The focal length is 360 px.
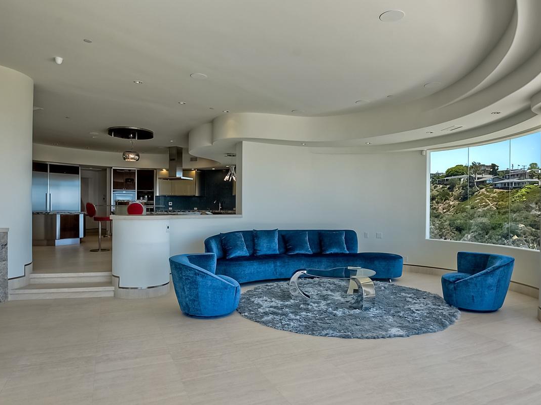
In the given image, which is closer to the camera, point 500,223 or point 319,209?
point 500,223

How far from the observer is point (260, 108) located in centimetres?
663

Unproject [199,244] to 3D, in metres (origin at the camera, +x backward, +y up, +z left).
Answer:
(-7.08, -0.82, 1.39)

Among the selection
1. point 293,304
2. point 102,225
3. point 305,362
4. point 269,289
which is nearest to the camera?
point 305,362

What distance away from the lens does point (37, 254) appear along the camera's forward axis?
792 centimetres

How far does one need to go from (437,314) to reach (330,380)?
7.67 ft

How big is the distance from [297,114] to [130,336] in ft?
16.0

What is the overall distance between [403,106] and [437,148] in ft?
6.00

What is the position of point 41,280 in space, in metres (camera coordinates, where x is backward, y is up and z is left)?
(-5.62, -1.21, 3.54)

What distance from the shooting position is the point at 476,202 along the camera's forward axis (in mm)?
6926

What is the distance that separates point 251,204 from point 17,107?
4.20 meters

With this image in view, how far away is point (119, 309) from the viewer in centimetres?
482

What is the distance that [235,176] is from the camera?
9921 mm

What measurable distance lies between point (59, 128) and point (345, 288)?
7272 millimetres

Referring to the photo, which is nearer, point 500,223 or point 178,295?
point 178,295

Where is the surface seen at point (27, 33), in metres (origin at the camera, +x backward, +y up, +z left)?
(-3.86, 1.80, 2.58)

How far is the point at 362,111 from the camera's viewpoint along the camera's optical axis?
6.67 m

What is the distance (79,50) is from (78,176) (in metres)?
7.71

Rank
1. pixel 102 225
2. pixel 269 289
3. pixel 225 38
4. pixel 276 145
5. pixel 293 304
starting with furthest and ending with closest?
pixel 102 225 → pixel 276 145 → pixel 269 289 → pixel 293 304 → pixel 225 38

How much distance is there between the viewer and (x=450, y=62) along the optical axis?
4376mm

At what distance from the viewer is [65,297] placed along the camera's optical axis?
530cm

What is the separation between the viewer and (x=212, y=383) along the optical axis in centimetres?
278

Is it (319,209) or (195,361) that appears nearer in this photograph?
(195,361)
